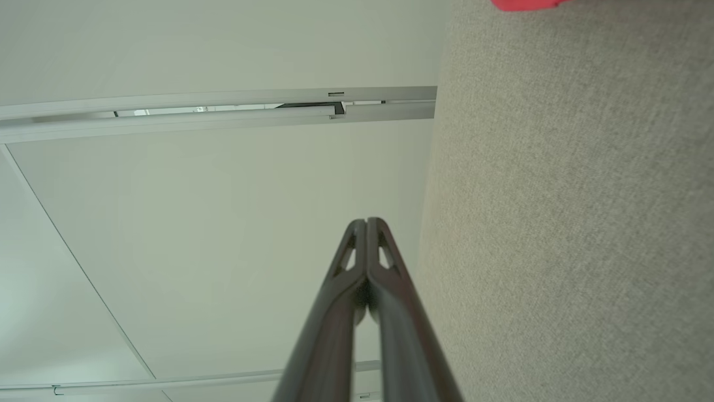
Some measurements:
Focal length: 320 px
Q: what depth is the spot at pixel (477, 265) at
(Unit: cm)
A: 28.1
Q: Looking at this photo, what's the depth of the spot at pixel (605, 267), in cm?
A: 15.2
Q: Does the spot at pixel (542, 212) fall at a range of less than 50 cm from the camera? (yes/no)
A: Yes
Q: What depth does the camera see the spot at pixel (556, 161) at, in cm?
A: 18.1
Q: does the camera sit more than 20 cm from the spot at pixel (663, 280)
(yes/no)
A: No
